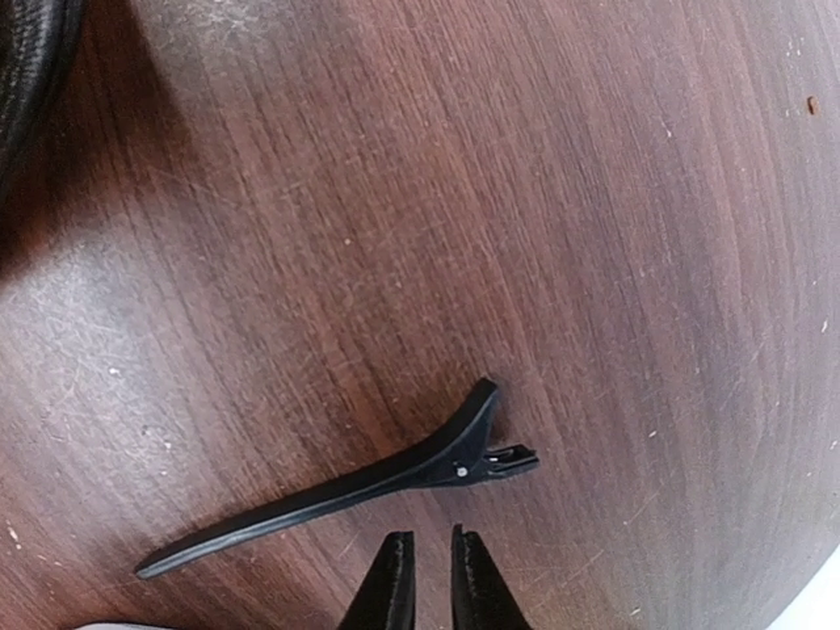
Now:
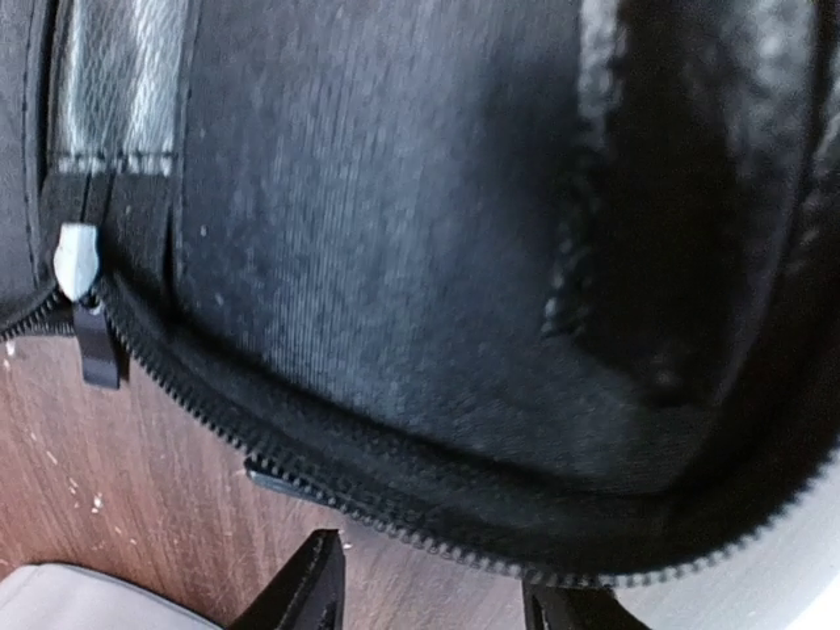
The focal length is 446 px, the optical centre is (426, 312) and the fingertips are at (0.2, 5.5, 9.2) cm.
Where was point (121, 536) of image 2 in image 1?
[62, 567]
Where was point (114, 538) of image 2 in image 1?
[54, 574]
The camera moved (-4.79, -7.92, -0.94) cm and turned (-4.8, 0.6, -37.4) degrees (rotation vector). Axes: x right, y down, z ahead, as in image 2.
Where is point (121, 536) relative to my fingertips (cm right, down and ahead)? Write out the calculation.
Same point in image 1: (62, 567)
Lens distortion: too large to triangulate
Depth ≈ 9.9 cm
Right of the camera ≈ -9.0 cm
Down from the camera ≈ 6.6 cm
Offset = (right, down, depth) - fingertips = (-9.0, 6.6, 9.9) - (0.2, 5.5, 9.2) = (-9.2, 1.1, 0.7) cm
Is that point where the fingertips would close? no
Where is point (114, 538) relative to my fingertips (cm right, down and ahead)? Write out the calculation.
Same point in image 1: (54, 574)
Lens distortion: too large to triangulate
Depth ≈ 9.9 cm
Right of the camera ≈ -9.4 cm
Down from the camera ≈ 6.8 cm
Offset = (right, down, depth) - fingertips = (-9.4, 6.8, 9.9) - (0.2, 5.5, 9.2) = (-9.6, 1.3, 0.7) cm
Is that point where the fingertips would close? no
